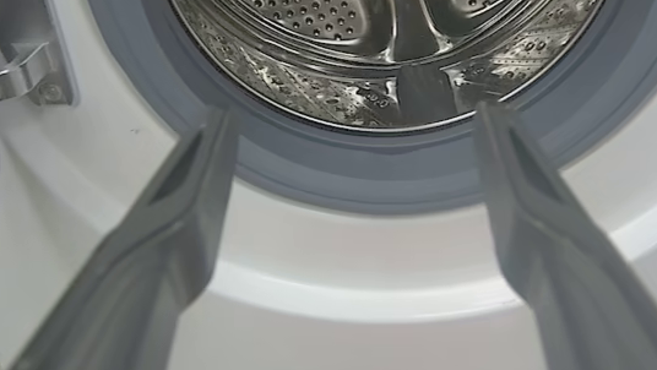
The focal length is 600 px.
Between pixel <444, 14> and pixel <1, 34>, which is at greater depth? Tell me briefly. Looks like pixel <444, 14>.
What's the z-distance of pixel <136, 74> from the camera? Answer in a sentence. It's roughly 36.2 centimeters from the lens.
Which is nearest the camera out of pixel <315, 270> and pixel <137, 61>? Answer in a sentence. It's pixel <137, 61>.
From the camera, how far is pixel <262, 324>? Tell me briefly. Around 46.4 centimeters.
Distance of pixel <374, 218> from the lens? Tell me briefly. About 42.8 centimeters.
Please give distance of pixel <136, 74> from pixel <315, 270>. Tell me briefly. Roughly 19.0 centimeters.
